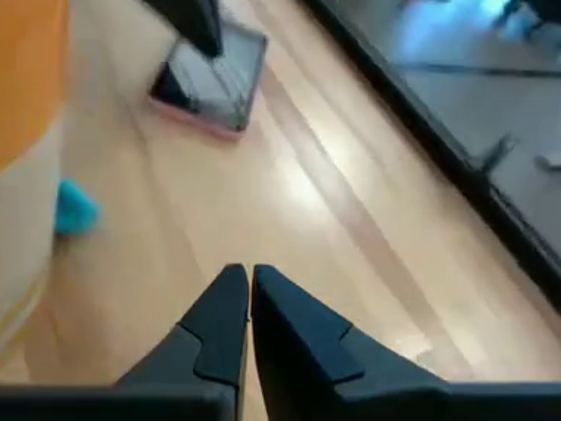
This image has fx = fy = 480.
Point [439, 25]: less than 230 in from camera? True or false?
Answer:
true
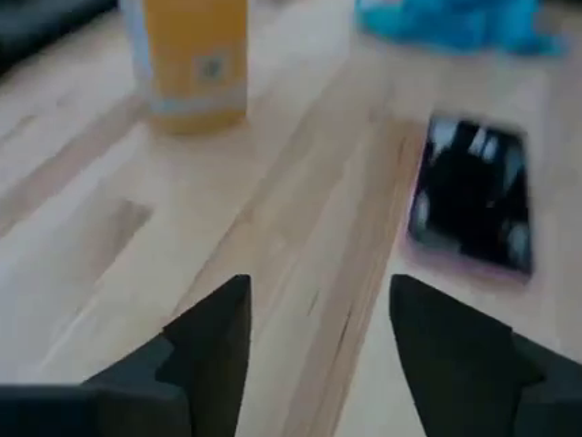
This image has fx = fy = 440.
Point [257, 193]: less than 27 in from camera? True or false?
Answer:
true
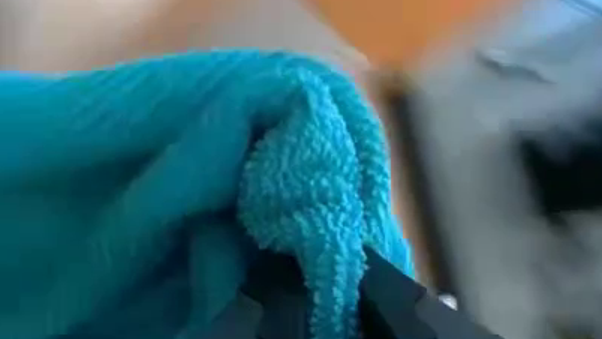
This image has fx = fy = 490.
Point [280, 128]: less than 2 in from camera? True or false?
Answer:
false
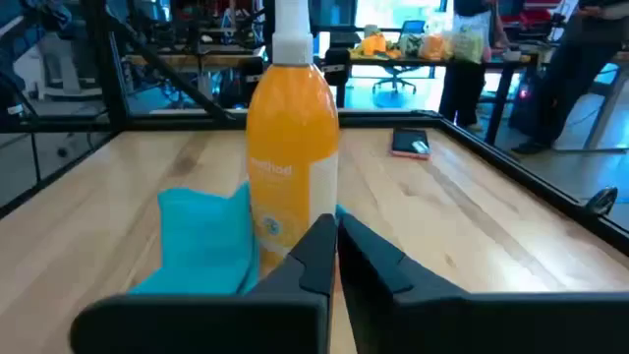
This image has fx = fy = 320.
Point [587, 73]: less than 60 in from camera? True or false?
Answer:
false
